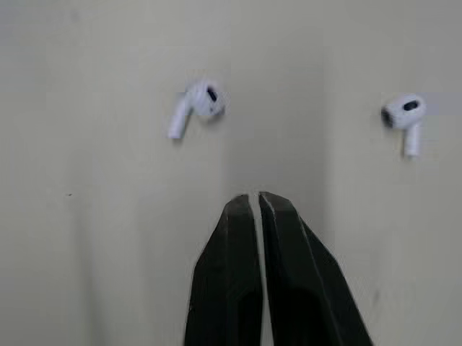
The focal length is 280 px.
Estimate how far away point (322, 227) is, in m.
0.136
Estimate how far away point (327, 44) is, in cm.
12.1
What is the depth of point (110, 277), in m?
0.130
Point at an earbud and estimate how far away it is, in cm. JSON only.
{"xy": [403, 114], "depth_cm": 12.6}
